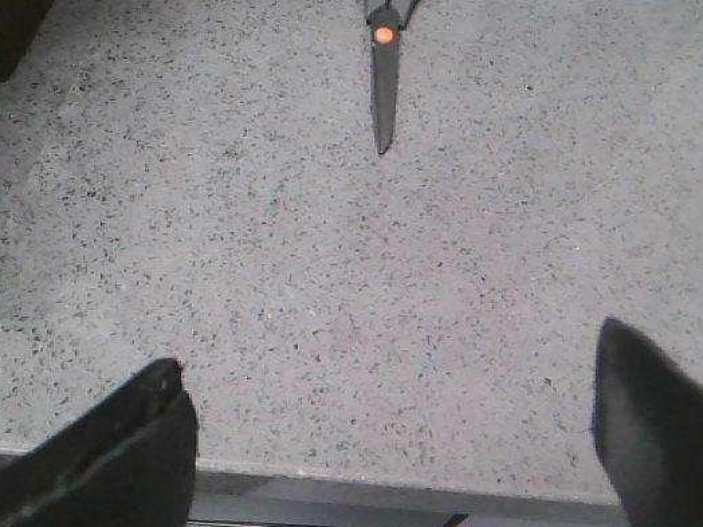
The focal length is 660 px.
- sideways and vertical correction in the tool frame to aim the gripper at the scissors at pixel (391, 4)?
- 0.2 centimetres left, 5.3 centimetres up
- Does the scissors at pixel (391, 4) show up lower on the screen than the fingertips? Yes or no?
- no
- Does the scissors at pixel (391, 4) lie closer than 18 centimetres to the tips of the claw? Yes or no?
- no
